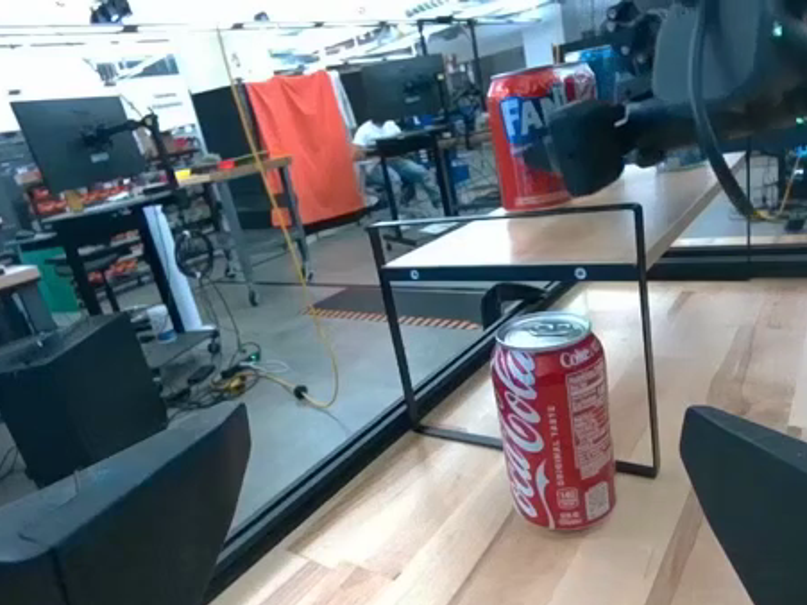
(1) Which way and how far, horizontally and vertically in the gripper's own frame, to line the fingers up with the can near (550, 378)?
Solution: 6.3 centimetres right, 7.8 centimetres down
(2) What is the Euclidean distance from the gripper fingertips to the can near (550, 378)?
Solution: about 21.7 centimetres
